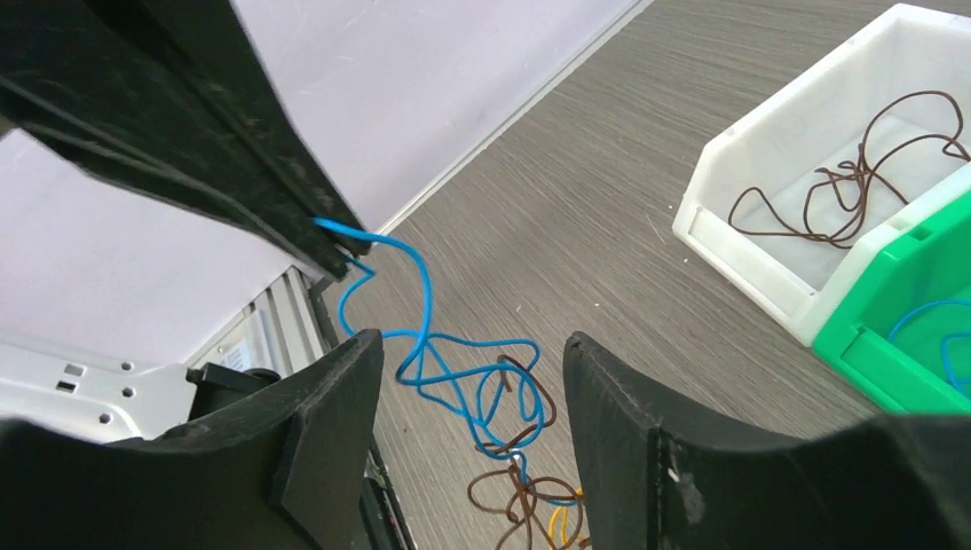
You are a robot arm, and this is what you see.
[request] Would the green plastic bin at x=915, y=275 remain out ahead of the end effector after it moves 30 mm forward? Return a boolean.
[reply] true
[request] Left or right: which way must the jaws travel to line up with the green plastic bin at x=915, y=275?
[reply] right
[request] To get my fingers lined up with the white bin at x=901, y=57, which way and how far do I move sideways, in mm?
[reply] 264 mm to the right
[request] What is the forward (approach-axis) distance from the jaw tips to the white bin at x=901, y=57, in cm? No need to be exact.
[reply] approx. 22 cm
